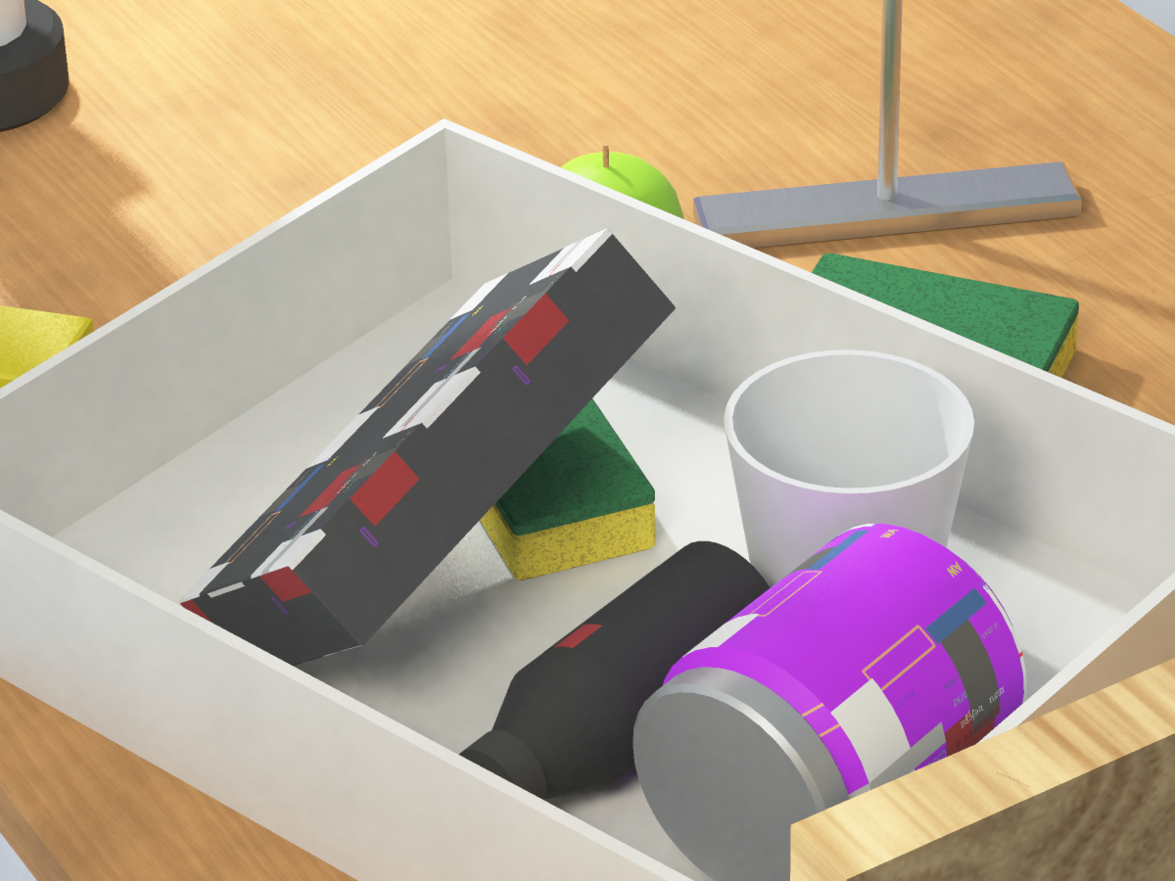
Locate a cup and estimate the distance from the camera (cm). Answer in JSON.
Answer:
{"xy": [845, 445], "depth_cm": 141.8}

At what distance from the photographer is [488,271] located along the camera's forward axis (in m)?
1.592

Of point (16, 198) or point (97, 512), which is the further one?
point (16, 198)

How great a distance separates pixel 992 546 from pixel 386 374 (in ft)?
0.855

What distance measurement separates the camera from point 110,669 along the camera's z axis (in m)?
1.353

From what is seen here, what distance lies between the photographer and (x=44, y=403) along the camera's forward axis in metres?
1.437

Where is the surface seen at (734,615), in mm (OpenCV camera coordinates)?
(51, 61, 1354)

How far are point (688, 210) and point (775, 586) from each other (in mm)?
376

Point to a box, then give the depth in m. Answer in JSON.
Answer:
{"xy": [432, 453], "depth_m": 1.338}

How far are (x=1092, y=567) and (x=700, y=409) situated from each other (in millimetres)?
177

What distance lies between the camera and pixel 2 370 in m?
1.483

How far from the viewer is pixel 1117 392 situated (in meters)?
1.537

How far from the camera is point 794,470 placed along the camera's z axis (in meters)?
1.417

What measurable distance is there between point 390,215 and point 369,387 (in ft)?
0.232

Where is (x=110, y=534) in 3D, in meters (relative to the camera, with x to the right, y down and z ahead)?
(-0.180, 0.036, 1.469)

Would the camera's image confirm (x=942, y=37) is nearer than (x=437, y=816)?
No

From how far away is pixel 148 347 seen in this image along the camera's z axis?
1.472 metres

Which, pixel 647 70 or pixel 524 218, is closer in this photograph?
pixel 524 218

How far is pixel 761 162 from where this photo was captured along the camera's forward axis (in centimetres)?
168.4
